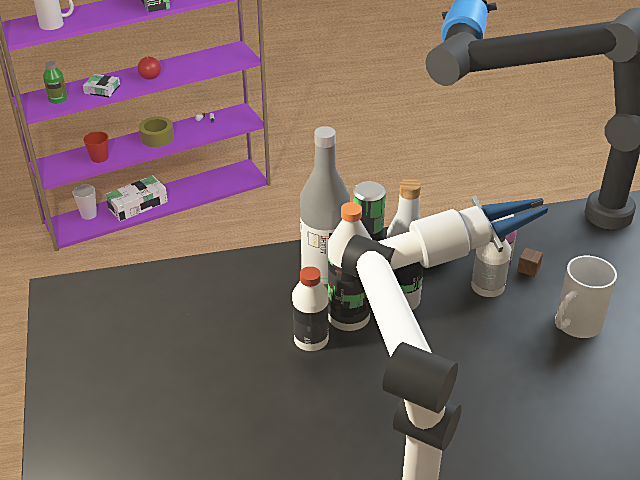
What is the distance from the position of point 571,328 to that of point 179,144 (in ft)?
5.895

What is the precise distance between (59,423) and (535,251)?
0.799 meters

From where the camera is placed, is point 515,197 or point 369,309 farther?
point 515,197

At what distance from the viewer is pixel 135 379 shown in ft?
4.323

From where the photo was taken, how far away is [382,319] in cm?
104.2

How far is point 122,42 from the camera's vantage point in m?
3.965

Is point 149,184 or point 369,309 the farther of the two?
point 149,184

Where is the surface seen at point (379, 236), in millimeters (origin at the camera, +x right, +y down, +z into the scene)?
(99, -6, 1491)

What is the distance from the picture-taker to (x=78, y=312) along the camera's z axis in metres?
1.426

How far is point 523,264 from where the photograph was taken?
4.858ft

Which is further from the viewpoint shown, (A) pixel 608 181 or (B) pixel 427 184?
(B) pixel 427 184

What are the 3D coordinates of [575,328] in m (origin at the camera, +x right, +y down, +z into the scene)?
(0.393, 0.136, 1.370)

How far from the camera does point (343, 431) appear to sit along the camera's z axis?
4.079 feet

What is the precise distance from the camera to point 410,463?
1.061m

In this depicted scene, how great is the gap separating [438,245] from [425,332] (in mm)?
223

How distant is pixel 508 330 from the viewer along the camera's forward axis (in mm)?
1392

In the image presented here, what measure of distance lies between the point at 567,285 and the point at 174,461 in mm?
630
